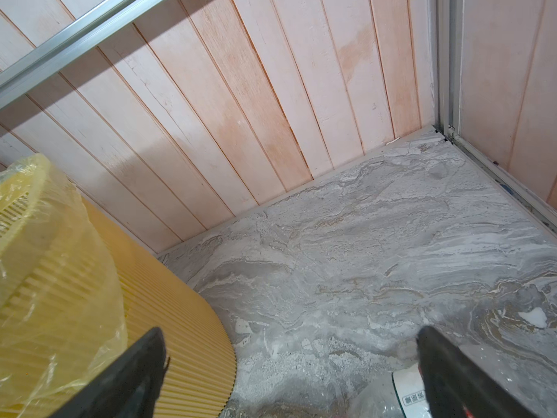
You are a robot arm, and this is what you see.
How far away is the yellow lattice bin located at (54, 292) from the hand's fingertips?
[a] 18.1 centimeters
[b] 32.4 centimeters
a
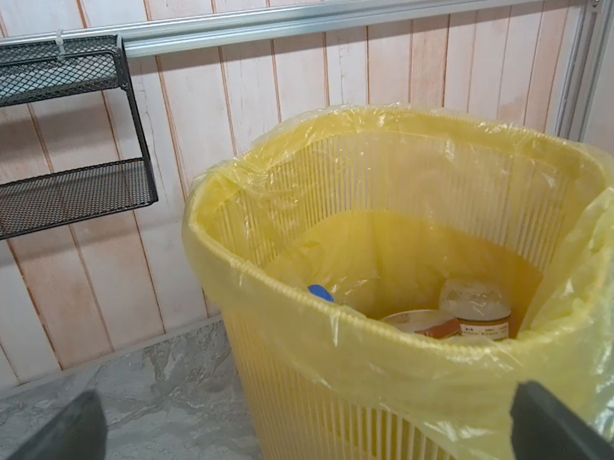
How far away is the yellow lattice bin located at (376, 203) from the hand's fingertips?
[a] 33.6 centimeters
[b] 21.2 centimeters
a
